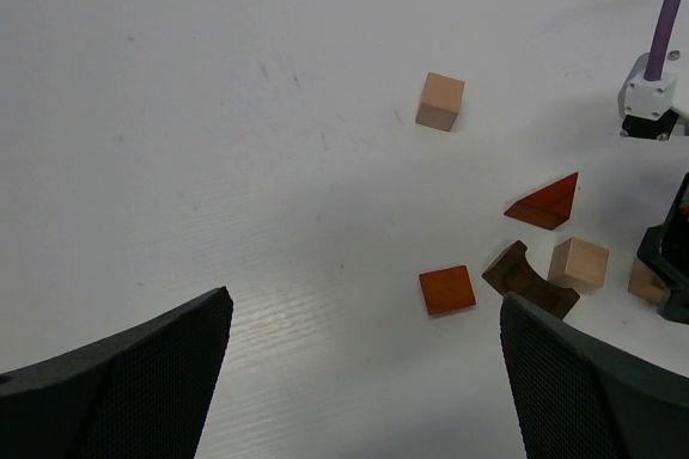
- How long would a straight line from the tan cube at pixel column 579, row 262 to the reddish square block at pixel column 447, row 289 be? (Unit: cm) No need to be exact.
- 10 centimetres
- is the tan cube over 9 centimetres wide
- no
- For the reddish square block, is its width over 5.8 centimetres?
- no
